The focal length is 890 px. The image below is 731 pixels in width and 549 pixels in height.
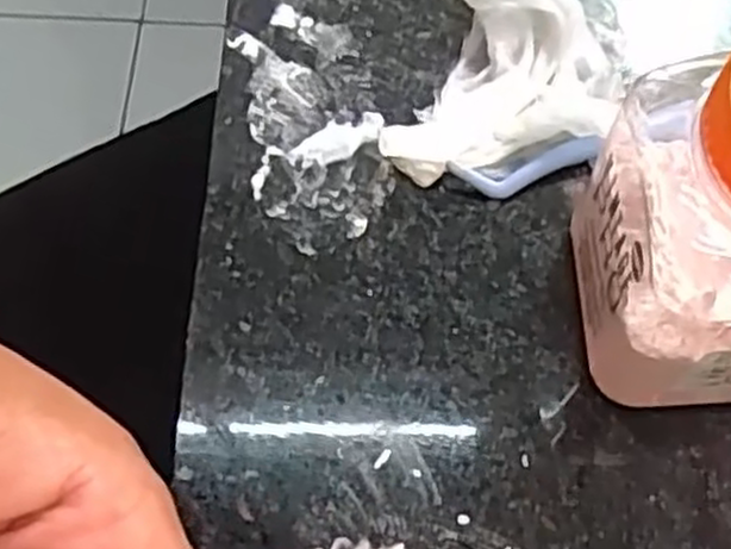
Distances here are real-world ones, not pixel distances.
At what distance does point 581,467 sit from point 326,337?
0.05 m

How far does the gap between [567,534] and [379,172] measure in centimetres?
7.4

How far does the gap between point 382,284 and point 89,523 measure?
0.06 m

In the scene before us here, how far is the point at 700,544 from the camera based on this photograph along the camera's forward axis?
143 millimetres

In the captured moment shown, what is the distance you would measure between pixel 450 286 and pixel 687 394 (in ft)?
0.15

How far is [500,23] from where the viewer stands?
0.585ft

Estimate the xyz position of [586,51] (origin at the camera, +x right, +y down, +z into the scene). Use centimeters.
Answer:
(4.5, -4.6, 17.7)

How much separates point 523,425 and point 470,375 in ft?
0.04

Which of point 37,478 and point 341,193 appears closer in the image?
point 37,478

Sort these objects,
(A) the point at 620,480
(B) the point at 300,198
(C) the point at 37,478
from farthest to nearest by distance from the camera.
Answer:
(B) the point at 300,198, (A) the point at 620,480, (C) the point at 37,478

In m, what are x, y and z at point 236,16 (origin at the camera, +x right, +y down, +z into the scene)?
(-0.026, -0.053, 0.186)

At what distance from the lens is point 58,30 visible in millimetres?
1169

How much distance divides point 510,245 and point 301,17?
6.6 centimetres

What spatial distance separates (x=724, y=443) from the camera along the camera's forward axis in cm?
15.0

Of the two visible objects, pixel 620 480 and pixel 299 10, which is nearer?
pixel 620 480

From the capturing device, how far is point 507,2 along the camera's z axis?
0.578 feet

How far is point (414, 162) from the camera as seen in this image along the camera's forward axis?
0.17m

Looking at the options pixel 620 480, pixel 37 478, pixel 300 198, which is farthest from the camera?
pixel 300 198

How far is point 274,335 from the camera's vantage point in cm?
16.0

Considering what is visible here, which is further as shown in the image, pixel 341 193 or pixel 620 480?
pixel 341 193

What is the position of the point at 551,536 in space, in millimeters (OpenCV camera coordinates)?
(31, 43, 145)

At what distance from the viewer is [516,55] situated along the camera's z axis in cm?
17.8

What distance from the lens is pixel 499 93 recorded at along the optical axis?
17.6 cm
